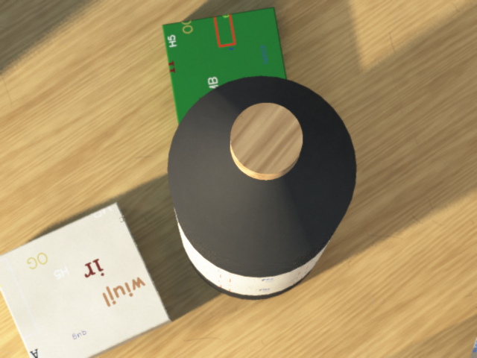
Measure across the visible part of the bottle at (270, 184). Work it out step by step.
Real span ≈ 8.6 cm
Edge pixels: (174, 208), (355, 163)
Apparent span = sqrt((355 - 174)^2 + (208 - 163)^2) = 187 px
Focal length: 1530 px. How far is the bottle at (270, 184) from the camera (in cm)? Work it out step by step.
Depth = focal length * real span / apparent span = 1530 * 8.6 / 187 = 70.4 cm
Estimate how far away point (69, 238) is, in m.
0.91
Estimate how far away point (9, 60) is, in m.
0.95
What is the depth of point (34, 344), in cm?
90.0
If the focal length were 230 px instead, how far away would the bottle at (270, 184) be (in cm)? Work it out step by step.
Depth = focal length * real span / apparent span = 230 * 8.6 / 187 = 10.6 cm
